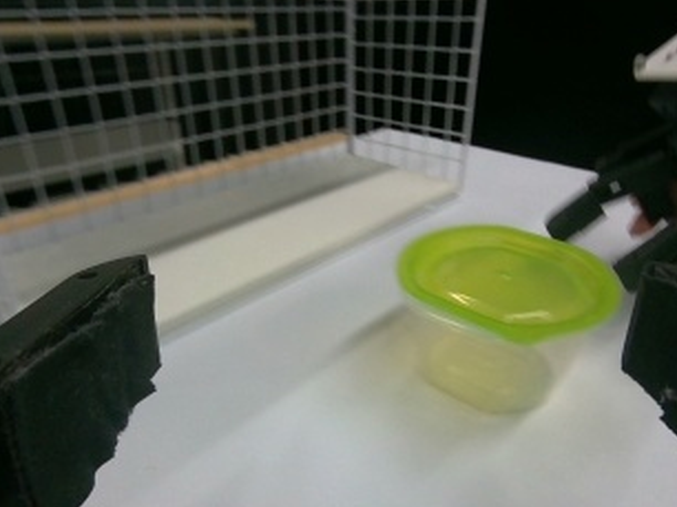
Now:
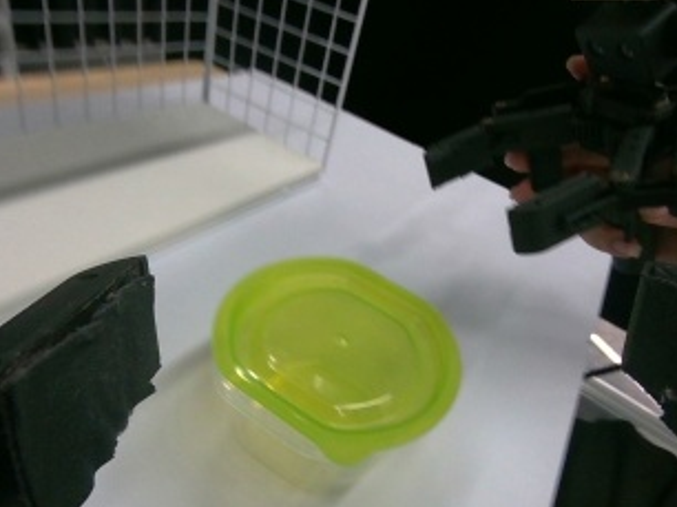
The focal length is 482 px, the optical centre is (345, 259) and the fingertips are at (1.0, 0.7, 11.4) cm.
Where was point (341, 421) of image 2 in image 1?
[514, 321]
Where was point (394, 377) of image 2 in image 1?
[554, 295]
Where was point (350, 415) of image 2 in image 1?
[521, 318]
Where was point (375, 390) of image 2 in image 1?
[538, 304]
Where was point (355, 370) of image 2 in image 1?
[519, 293]
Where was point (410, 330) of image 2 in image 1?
[564, 267]
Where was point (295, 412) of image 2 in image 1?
[475, 315]
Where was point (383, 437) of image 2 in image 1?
[554, 328]
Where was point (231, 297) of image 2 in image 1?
[404, 255]
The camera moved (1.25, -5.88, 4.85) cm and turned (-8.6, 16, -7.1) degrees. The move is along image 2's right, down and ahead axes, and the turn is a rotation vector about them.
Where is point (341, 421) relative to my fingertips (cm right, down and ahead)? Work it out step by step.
Match in image 1: (514, 321)
Lens distortion: small
Corrected for the turn = (514, 321) rotated by (8.6, -16, 7.1) degrees = (368, 258)
Disparity in y = 258 - 421 = -163 px
Pixels from centre = 258 - 259 = -1 px
Depth = (focal length * move down - pixels from centre * move ahead) / disparity = (482 * (-5.88) - (-1) * 4.85) / (-163) = (-2834.16 - (-4.85)) / (-163) = -2829.31 / (-163) = 17.4 cm
Right of the camera = (x - centre x) * depth / focal length = (341 - 345) * 17.4 / 482 = -0.1 cm
Down from the camera = (y - centre y) * depth / focal length = (421 - 259) * 17.4 / 482 = 5.8 cm
Offset = (right, down, depth) - fingertips = (-0.1, 5.8, 17.4) - (1.0, 0.7, 11.4) = (-1.1, 5.1, 6.0) cm
If I closed now, would that point be between the fingertips? no
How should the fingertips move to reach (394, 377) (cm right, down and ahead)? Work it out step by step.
Match in image 1: (554, 295)
Lens distortion: small
Corrected for the turn = (554, 295) rotated by (8.6, -16, 7.1) degrees = (407, 238)
Disparity in y = 238 - 377 = -139 px
Pixels from centre = 238 - 259 = -21 px
Depth = (focal length * move down - pixels from centre * move ahead) / disparity = (482 * (-5.88) - (-21) * 4.85) / (-139) = (-2834.16 - (-101.85)) / (-139) = -2732.31 / (-139) = 19.7 cm
Right of the camera = (x - centre x) * depth / focal length = (394 - 345) * 19.7 / 482 = 2.0 cm
Down from the camera = (y - centre y) * depth / focal length = (377 - 259) * 19.7 / 482 = 4.8 cm
Offset = (right, down, depth) - fingertips = (2.0, 4.8, 19.7) - (1.0, 0.7, 11.4) = (1.0, 4.1, 8.3) cm
If I closed now, would that point be between the fingertips? no
